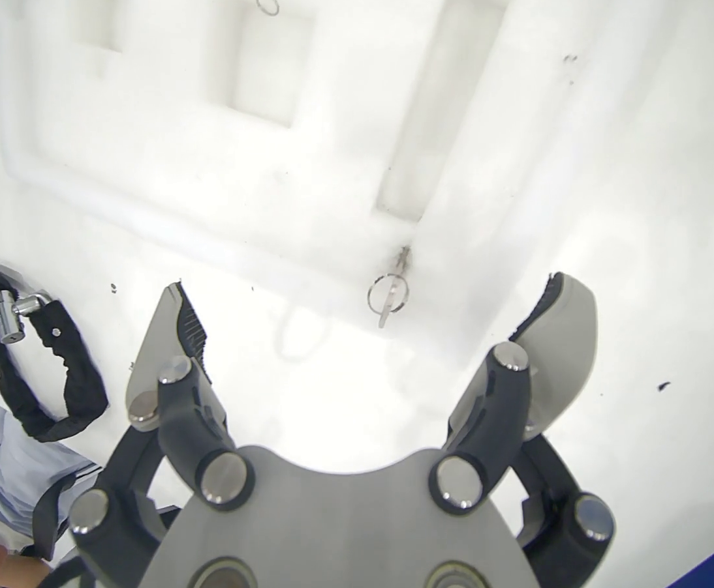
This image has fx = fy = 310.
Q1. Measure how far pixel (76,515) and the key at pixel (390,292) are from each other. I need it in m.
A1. 0.129 metres

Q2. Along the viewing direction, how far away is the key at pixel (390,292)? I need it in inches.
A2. 6.1 inches

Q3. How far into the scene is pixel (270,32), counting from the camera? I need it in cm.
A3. 12.1 centimetres

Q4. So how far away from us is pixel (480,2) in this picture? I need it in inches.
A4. 4.0 inches

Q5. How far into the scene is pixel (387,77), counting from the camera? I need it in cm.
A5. 11.9 centimetres

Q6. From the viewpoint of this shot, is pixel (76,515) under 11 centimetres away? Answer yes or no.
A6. yes

